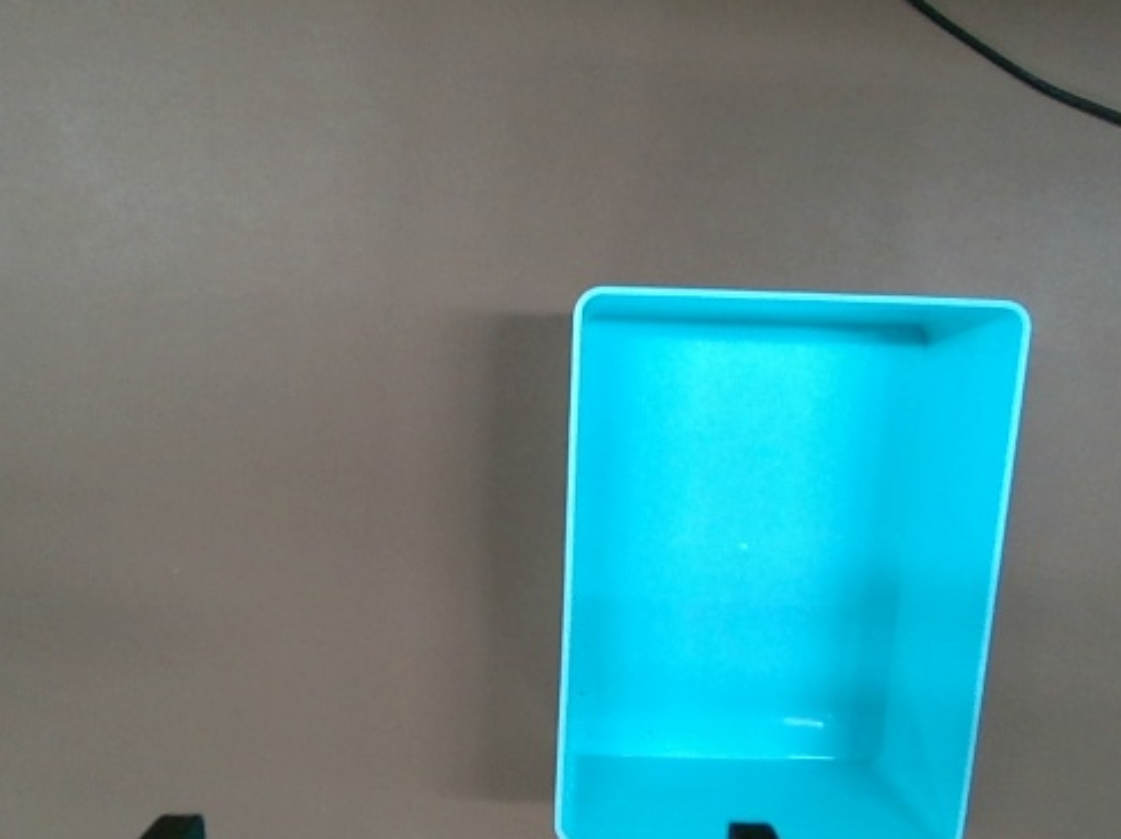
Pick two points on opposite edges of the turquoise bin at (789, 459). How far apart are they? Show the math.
Real size ≈ 25.2 cm
Edges: (567, 565), (995, 581)
Apparent size = √((995 - 567)² + (581 - 565)²) = 428 px
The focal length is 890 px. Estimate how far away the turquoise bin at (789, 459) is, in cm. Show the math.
Depth = focal length × real size / apparent size = 890 × 25.2 / 428 = 52.4 cm
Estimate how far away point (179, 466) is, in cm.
57.0
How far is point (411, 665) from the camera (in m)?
0.60
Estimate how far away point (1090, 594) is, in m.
0.59
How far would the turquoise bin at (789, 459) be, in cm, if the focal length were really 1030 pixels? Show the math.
Depth = focal length × real size / apparent size = 1030 × 25.2 / 428 = 60.6 cm
